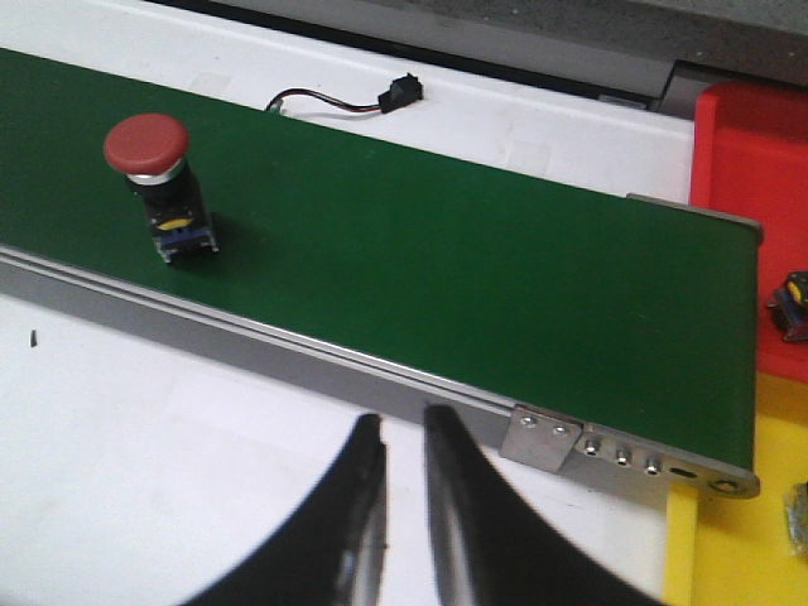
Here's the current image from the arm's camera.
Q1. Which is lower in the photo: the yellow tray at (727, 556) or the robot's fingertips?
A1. The yellow tray at (727, 556) is lower in the photo.

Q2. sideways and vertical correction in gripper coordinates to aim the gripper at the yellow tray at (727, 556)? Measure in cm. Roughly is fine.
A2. It's 17 centimeters right and 17 centimeters down.

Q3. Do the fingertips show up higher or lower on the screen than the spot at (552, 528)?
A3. In the photo, the fingertips appear higher than the spot at (552, 528).

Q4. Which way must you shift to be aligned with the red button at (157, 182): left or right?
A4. Left, no doubt.

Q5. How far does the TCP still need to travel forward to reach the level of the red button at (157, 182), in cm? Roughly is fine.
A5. Roughly 19 centimeters.

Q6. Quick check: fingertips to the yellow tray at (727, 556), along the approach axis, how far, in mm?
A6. 158 millimeters forward.

